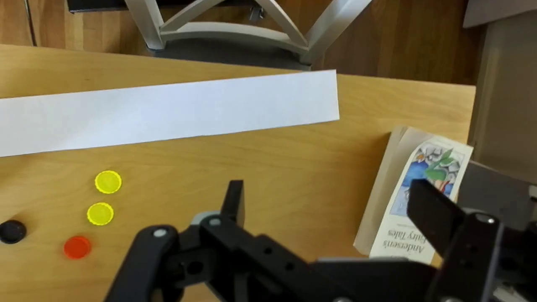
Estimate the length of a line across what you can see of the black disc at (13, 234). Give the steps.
Physical size ≈ 3.3 cm
Edges: (13, 219), (13, 243)
Size in the image = 243 − 219 = 24 px
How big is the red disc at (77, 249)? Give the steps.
Physical size ≈ 3.2 cm
Edges: (73, 236), (81, 258)
Size in the image = √((81 − 73)² + (258 − 236)²) = 23 px
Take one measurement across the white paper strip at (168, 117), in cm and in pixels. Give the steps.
Physical size ≈ 7.4 cm
Edges: (165, 84), (170, 139)
Size in the image = √((170 − 165)² + (139 − 84)²) = 55 px
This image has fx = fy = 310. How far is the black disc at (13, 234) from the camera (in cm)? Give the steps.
Depth = focal length × physical size / size in the image = 310 × 3.3 / 24 = 42.6 cm
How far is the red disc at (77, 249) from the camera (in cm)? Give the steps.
Depth = focal length × physical size / size in the image = 310 × 3.2 / 23 = 43.1 cm
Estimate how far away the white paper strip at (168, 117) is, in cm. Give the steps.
Depth = focal length × physical size / size in the image = 310 × 7.4 / 55 = 41.7 cm
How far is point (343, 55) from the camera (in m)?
1.277
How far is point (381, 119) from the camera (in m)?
0.478
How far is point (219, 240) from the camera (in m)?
0.105
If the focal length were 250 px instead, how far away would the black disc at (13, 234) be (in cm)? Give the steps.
Depth = focal length × physical size / size in the image = 250 × 3.3 / 24 = 34.4 cm
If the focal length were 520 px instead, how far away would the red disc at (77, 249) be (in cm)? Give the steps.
Depth = focal length × physical size / size in the image = 520 × 3.2 / 23 = 72.3 cm
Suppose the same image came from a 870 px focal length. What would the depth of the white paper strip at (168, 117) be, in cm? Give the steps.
Depth = focal length × physical size / size in the image = 870 × 7.4 / 55 = 117.1 cm
